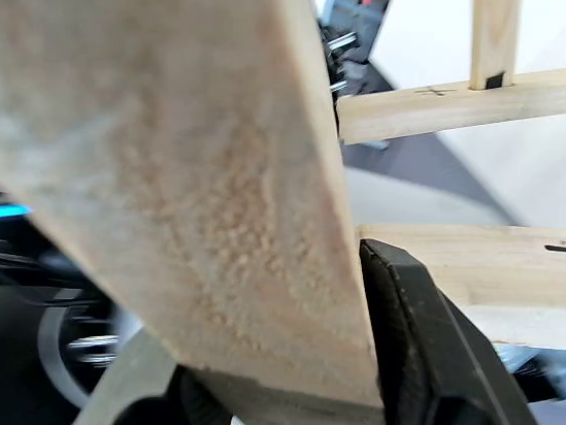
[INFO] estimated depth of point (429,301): 60 millimeters.
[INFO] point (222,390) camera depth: 61 millimeters.
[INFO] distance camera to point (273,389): 60 millimeters.
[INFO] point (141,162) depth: 44 millimeters.
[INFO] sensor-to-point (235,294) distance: 52 millimeters.
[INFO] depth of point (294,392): 60 millimeters.
